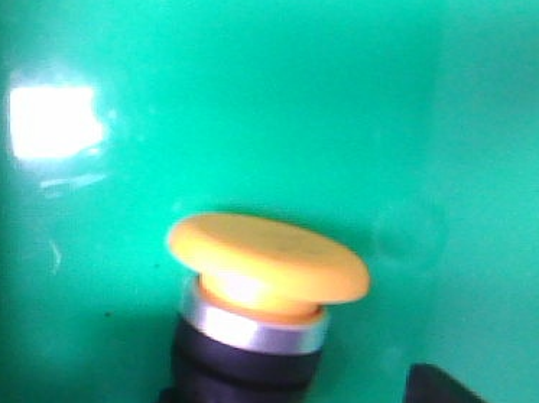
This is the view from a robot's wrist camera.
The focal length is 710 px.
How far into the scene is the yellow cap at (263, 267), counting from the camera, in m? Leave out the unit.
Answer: 0.119
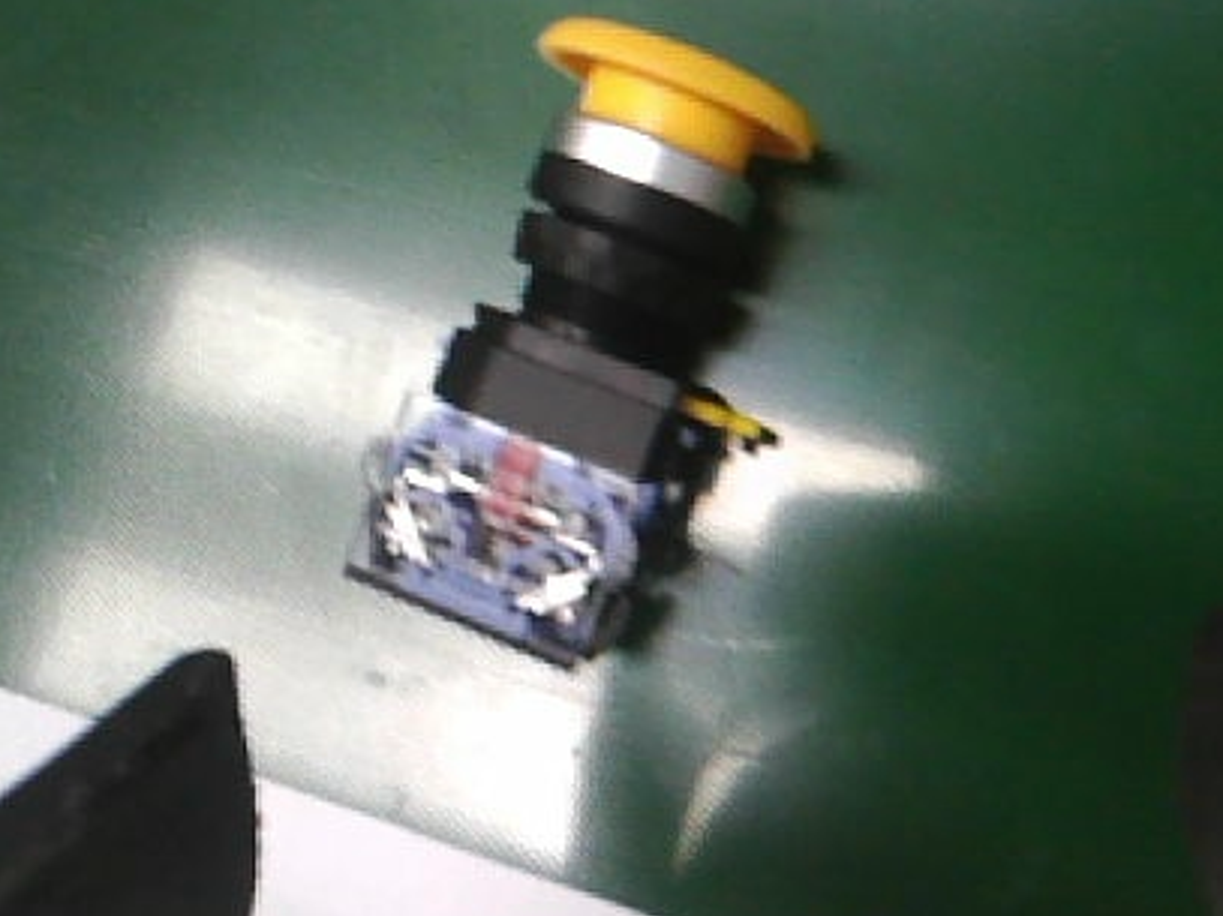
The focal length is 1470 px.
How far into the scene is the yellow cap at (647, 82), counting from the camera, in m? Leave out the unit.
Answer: 0.177
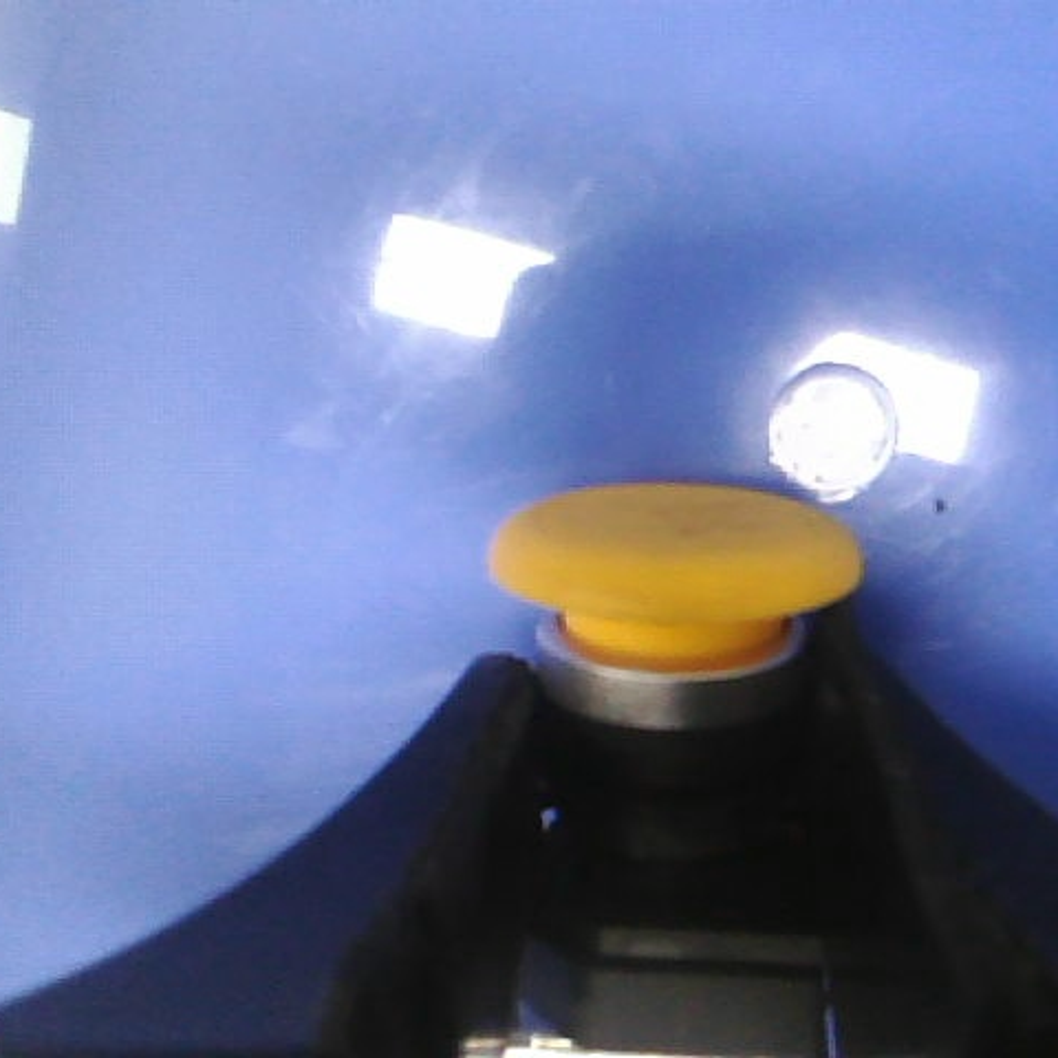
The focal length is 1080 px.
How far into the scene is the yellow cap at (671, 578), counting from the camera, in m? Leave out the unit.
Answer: 0.104
